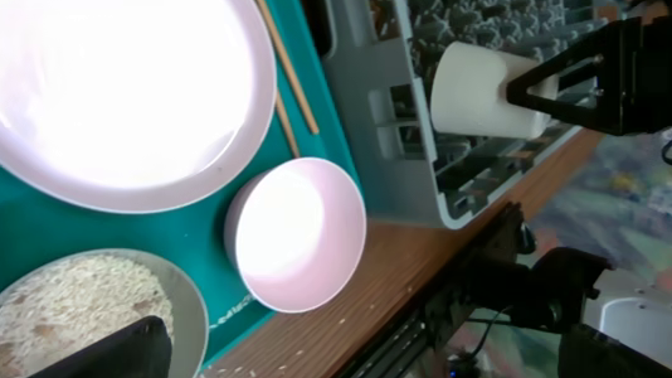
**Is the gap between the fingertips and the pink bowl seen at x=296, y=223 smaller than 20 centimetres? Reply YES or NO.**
NO

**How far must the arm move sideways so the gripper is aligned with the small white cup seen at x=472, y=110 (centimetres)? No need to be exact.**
right by 8

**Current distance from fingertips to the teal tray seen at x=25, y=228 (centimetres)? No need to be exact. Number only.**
24

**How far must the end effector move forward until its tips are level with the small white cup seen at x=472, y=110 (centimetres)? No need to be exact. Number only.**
24

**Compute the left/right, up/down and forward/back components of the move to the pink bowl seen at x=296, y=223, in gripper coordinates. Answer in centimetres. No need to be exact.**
left by 6, then down by 11, then forward by 24

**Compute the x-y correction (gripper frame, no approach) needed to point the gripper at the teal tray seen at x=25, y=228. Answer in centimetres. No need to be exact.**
left by 20, then down by 5

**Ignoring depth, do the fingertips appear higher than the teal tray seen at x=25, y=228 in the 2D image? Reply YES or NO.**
NO

